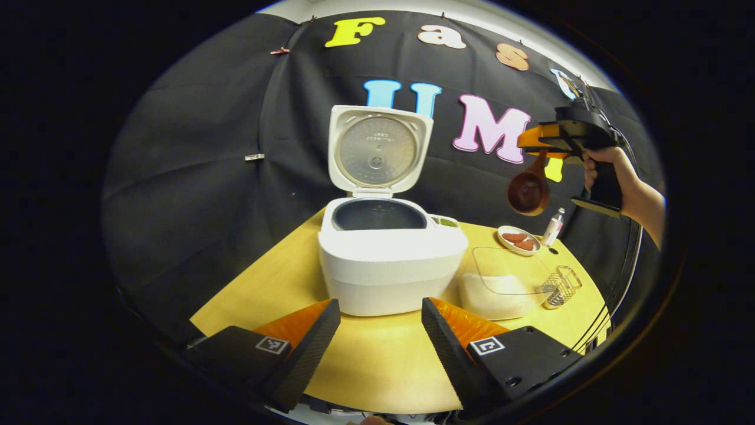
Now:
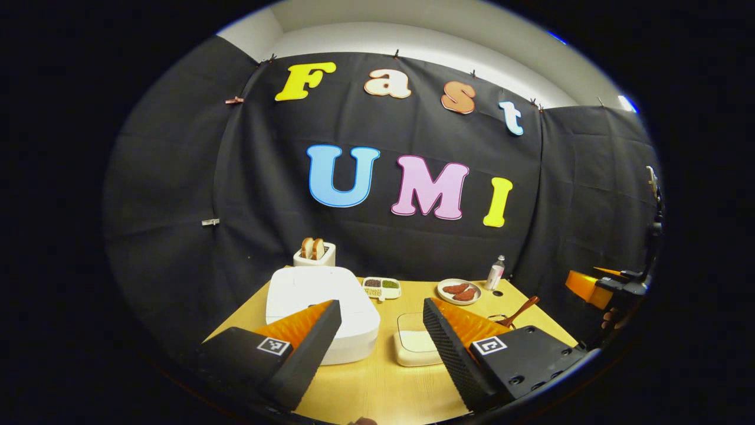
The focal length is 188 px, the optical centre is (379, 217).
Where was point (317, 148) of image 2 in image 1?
[375, 82]
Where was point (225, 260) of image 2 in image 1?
[266, 199]
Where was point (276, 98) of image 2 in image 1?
[326, 45]
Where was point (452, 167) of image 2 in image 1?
[514, 112]
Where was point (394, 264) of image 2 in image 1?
[453, 201]
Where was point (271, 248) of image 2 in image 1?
[318, 182]
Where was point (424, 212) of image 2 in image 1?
[487, 151]
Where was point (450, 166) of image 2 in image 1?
[512, 111]
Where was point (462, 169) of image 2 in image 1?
[524, 116]
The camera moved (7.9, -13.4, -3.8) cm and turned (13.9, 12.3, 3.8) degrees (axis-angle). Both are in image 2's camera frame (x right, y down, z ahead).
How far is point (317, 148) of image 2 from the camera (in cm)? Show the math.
In image 1: (375, 82)
Lens distortion: too large to triangulate
Estimated depth: about 77.8 cm
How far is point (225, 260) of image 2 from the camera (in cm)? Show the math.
In image 1: (266, 199)
Lens distortion: too large to triangulate
Estimated depth: about 71.7 cm
